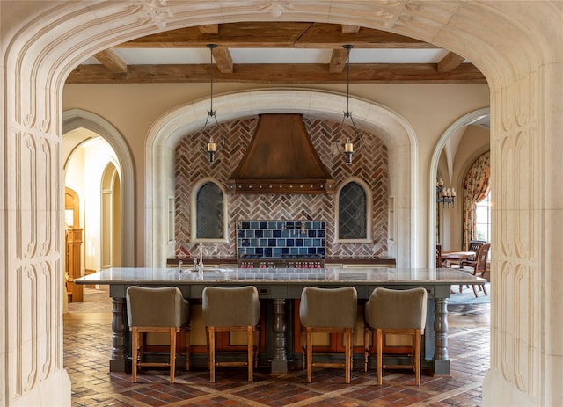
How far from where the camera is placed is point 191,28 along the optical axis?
226 inches

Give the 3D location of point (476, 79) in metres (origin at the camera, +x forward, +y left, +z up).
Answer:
(7.41, -2.55, 1.62)

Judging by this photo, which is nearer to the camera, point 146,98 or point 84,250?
point 146,98

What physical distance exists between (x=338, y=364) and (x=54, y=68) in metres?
3.43

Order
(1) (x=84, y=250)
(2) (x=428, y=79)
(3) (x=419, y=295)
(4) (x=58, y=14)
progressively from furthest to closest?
(1) (x=84, y=250), (2) (x=428, y=79), (3) (x=419, y=295), (4) (x=58, y=14)

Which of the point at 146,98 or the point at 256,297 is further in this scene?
the point at 146,98

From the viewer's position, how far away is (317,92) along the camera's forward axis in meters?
7.69

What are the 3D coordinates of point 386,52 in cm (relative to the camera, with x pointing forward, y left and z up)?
(681, -126, 182)

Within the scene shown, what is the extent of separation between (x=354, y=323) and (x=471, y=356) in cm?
175

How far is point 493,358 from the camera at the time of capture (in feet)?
9.76

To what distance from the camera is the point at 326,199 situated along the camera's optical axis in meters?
8.71

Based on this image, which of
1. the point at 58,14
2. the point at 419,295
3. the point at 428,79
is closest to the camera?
the point at 58,14

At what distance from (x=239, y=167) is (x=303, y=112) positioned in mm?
1216

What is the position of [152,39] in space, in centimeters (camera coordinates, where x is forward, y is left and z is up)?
(570, 129, 165)

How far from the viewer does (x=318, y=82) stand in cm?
756

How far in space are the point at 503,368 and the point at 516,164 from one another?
103 centimetres

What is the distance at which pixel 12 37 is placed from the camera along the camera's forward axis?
2439 millimetres

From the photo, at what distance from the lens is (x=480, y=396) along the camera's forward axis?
4547mm

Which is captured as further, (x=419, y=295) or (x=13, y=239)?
(x=419, y=295)

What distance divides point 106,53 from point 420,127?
415 cm

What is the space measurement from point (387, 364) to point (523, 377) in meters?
2.75

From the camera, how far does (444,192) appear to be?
10.8 m

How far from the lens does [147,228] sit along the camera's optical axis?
7688 mm
